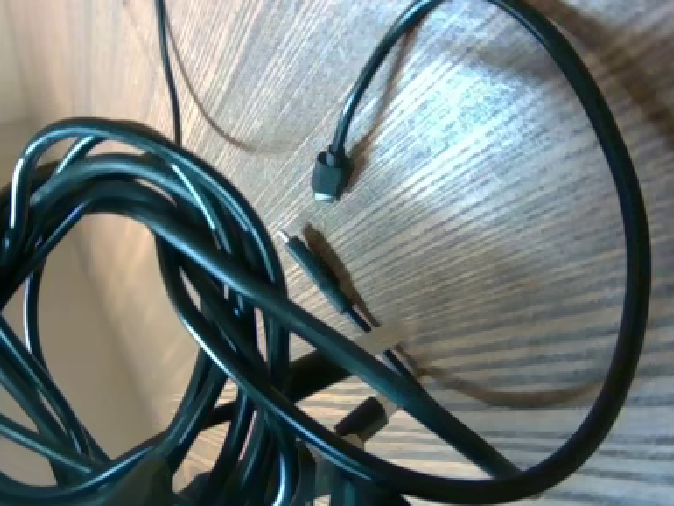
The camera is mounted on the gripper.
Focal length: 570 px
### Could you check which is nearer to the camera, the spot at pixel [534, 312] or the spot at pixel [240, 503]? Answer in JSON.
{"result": "spot at pixel [240, 503]"}

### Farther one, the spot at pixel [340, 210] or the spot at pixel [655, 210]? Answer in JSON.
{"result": "spot at pixel [340, 210]"}

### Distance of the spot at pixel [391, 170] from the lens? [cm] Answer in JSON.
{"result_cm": 16.9}

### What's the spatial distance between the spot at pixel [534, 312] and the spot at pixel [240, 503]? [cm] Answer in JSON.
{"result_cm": 8.3}

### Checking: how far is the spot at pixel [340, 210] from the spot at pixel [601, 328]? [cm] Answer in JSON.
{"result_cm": 9.3}

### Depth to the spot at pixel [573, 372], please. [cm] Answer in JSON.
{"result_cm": 14.0}

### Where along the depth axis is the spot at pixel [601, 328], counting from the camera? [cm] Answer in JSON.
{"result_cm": 13.0}

